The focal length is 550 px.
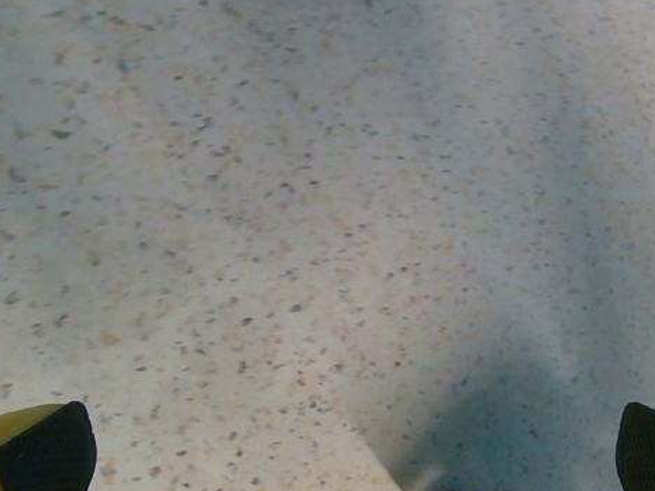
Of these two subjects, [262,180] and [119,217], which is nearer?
[119,217]

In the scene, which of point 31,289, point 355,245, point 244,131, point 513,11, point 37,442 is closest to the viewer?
point 37,442

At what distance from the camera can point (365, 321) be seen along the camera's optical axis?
0.21 m

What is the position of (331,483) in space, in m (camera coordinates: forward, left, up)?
(0.210, -0.002, -0.091)

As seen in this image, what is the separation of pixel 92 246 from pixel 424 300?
129 mm

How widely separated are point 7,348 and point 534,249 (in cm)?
21.7

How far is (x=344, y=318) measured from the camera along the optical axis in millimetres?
205

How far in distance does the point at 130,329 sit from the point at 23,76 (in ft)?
0.25

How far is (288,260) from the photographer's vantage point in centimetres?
19.1

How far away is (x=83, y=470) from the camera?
95 mm

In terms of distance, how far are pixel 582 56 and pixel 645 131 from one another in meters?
0.07

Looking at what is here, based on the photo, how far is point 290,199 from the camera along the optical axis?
18.9cm

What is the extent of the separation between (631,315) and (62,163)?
0.30 meters

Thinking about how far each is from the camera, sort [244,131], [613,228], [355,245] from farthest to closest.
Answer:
[613,228], [355,245], [244,131]

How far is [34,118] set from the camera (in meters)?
0.15

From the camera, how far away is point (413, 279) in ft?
0.73

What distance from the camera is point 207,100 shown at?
0.17 meters

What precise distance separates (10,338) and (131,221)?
0.04 m

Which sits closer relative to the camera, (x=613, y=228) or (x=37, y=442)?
(x=37, y=442)

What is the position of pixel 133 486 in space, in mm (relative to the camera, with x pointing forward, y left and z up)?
(170, 59, -74)

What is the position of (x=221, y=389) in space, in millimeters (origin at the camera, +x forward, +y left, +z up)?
(183, 35, -47)

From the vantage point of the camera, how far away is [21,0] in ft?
0.47

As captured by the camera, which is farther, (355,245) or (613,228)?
(613,228)
